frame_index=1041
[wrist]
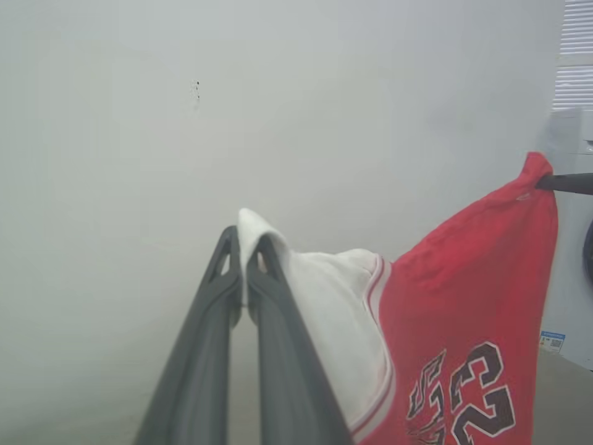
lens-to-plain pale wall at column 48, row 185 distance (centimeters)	47.1
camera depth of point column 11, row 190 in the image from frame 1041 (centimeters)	44.8
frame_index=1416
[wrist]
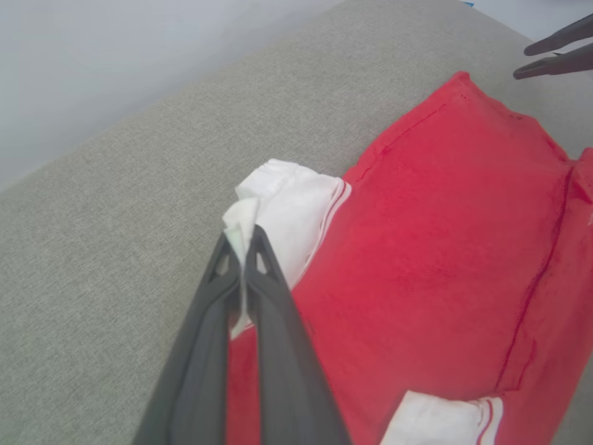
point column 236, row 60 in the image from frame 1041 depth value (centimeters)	57.0
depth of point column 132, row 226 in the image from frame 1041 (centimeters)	54.3
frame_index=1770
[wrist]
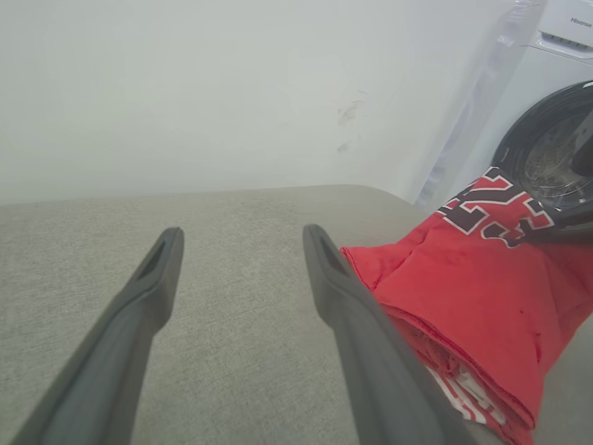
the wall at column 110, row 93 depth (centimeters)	44.7
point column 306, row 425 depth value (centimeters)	19.1
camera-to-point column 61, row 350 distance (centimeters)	17.3
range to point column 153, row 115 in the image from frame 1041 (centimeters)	52.3
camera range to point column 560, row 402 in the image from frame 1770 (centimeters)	28.9
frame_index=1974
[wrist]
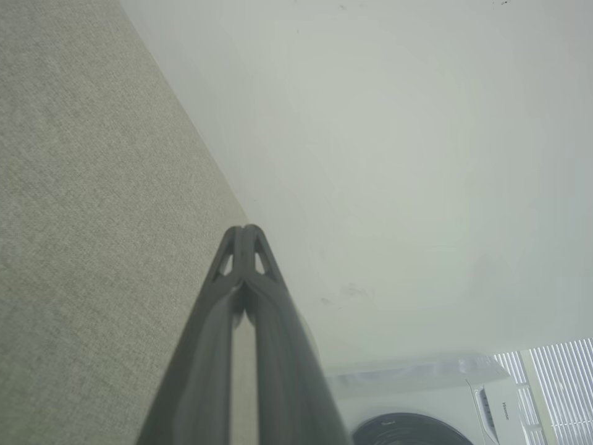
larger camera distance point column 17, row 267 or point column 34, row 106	point column 34, row 106
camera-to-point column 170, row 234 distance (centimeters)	24.7
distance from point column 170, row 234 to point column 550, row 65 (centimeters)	70.6
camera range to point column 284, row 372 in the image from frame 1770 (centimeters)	21.3
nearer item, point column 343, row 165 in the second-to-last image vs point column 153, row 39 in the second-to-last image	point column 153, row 39 in the second-to-last image
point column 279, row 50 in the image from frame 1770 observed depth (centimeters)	58.9
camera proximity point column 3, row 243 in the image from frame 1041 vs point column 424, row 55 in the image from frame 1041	point column 3, row 243 in the image from frame 1041
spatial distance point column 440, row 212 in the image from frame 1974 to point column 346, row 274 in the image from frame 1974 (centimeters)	27.9
